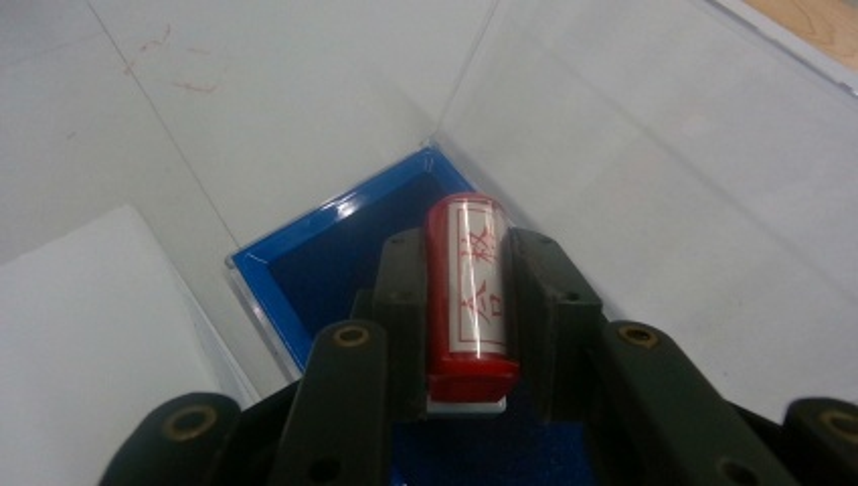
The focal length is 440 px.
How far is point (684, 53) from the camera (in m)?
0.229
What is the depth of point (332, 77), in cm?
20.4
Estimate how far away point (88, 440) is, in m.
0.128
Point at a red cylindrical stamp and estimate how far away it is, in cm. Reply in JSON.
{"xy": [472, 369], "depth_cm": 8.2}
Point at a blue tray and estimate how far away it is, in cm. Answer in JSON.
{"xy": [304, 268], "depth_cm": 14.3}
